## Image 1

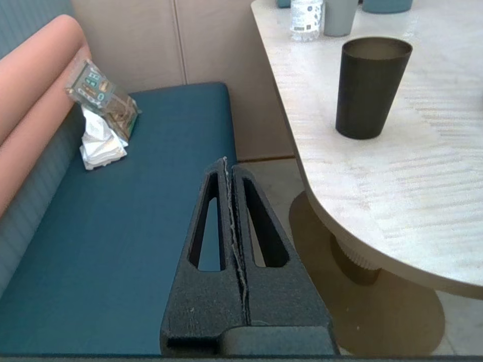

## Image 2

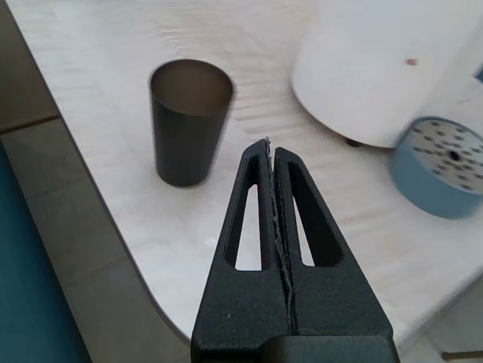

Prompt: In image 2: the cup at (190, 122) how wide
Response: 2.7 in

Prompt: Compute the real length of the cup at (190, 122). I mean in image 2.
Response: 5.2 in

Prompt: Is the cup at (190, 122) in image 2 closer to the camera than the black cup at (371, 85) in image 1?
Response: Yes

